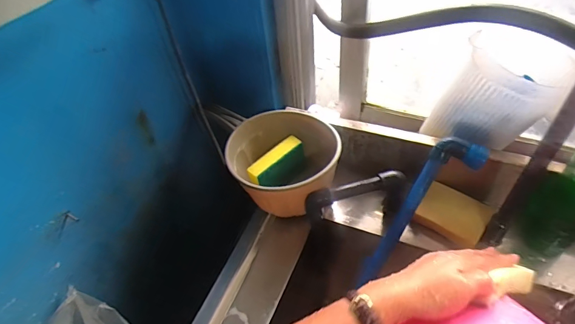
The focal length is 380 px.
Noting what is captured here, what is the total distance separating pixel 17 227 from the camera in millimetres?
453

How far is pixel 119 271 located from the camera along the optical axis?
61.0cm

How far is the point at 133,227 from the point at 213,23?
346 millimetres

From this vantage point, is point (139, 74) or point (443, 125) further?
point (443, 125)

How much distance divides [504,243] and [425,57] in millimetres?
323

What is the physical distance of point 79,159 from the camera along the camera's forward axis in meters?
0.500

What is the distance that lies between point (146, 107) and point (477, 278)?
48.5 centimetres

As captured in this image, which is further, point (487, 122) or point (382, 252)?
point (382, 252)

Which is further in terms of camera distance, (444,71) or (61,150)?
(444,71)

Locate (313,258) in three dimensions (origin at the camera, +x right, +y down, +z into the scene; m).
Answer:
(0.042, 0.156, 0.614)

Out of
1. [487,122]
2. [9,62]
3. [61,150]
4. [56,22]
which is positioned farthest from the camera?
[487,122]

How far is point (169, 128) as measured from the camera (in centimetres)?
62.9

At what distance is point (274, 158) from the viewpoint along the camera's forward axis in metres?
0.617

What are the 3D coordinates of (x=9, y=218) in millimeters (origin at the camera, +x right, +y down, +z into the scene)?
(-319, 64, 437)

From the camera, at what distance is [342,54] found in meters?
0.686

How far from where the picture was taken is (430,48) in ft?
2.073

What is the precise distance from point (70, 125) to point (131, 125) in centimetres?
10.4

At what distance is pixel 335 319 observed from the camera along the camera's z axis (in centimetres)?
33.8

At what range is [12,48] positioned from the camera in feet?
1.188

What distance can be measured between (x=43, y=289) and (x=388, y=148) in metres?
0.540

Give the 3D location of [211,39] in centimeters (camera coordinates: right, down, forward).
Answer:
(-12.0, -19.4, 60.2)

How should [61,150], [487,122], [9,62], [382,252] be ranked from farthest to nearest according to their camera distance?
[382,252], [487,122], [61,150], [9,62]

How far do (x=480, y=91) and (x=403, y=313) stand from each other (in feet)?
1.030
